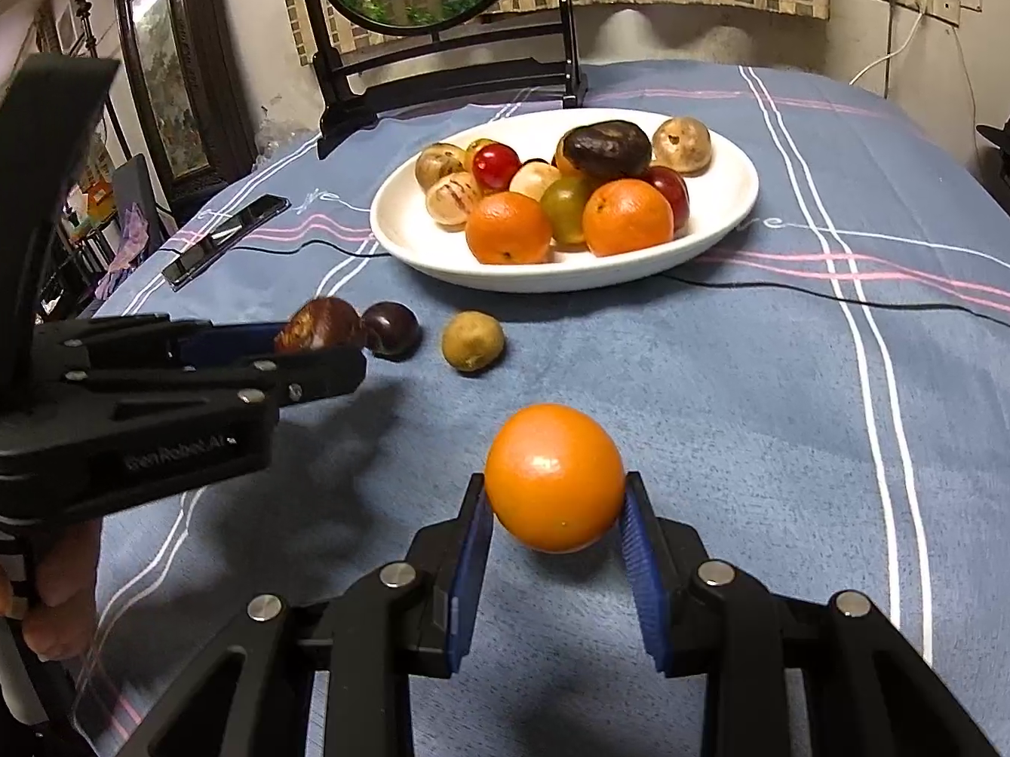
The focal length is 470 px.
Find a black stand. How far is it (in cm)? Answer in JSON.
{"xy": [348, 110], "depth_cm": 54.2}
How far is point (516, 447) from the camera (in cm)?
10.4
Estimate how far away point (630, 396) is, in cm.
18.8
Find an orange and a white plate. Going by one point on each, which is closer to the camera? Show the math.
Orange: pixel (554, 470), depth ≈ 9.9 cm
White plate: pixel (722, 191), depth ≈ 27.7 cm
Depths: 9.9 < 27.7
Closer: orange
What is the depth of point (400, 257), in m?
0.228
